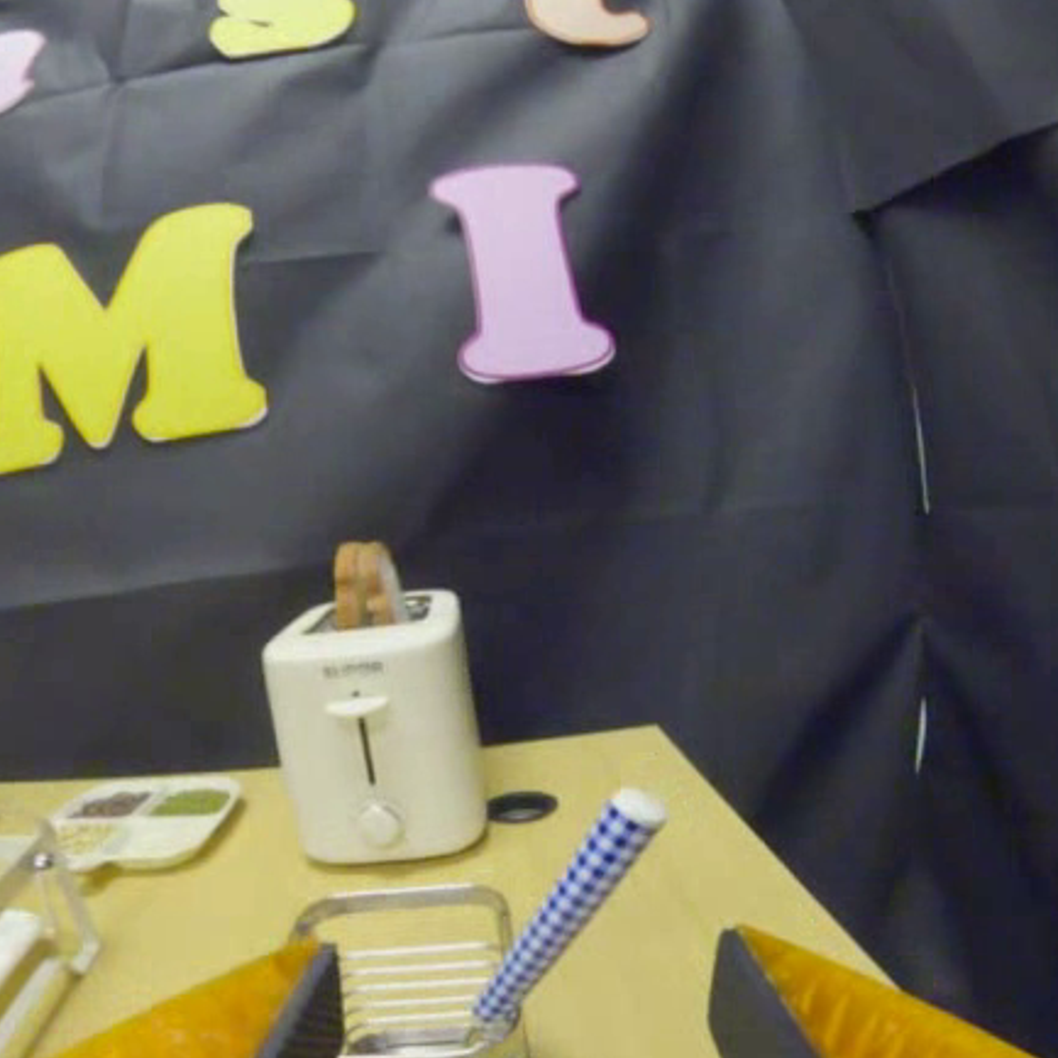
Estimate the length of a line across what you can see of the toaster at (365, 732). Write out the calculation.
True span ≈ 12.6 cm
Edges: (277, 746), (475, 716)
Span in pixels = √((475 - 277)² + (746 - 716)²) = 200 px
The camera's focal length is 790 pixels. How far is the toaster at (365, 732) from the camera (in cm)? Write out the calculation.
Distance = focal length × true span / span in pixels = 790 × 12.6 / 200 = 49.8 cm
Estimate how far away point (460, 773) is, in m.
0.491
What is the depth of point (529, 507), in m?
0.811
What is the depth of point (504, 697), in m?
0.835
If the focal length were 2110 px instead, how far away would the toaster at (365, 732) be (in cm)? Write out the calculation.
Distance = focal length × true span / span in pixels = 2110 × 12.6 / 200 = 132.9 cm
